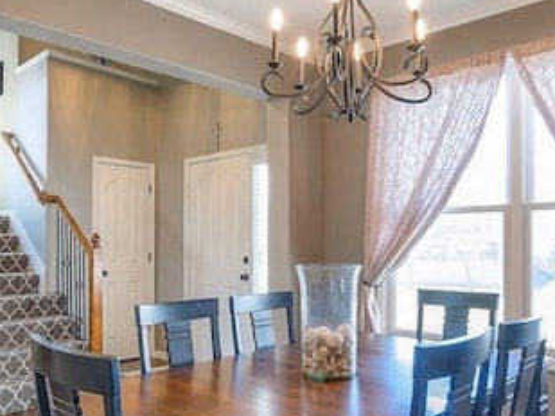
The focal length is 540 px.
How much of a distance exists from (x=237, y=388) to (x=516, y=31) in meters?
2.74

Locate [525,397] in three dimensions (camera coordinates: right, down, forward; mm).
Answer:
(865, 667, 1868)

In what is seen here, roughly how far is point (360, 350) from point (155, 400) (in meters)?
1.17

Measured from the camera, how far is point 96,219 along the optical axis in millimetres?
5572

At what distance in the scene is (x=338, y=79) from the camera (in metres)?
2.15

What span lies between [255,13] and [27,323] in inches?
127

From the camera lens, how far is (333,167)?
4.20 metres

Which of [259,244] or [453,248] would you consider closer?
[453,248]

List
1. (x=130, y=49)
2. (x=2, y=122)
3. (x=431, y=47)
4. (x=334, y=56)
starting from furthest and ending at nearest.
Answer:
(x=2, y=122) > (x=431, y=47) > (x=130, y=49) > (x=334, y=56)

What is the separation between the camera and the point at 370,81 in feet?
6.85

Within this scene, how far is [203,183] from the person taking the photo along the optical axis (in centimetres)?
552

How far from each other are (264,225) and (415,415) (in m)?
3.71

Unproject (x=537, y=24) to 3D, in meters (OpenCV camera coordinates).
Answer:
(1.50, -1.05, 3.32)

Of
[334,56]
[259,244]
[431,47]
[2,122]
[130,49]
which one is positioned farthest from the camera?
[2,122]

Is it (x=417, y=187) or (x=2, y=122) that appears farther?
(x=2, y=122)

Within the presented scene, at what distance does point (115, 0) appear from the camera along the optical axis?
10.1 feet

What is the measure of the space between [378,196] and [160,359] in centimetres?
317

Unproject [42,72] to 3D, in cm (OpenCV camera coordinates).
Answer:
(-237, -134, 549)

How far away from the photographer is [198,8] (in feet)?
11.2

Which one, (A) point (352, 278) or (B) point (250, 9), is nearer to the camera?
(A) point (352, 278)

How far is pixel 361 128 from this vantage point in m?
4.03

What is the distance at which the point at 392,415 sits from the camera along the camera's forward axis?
64.2 inches

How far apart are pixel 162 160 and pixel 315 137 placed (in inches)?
93.3
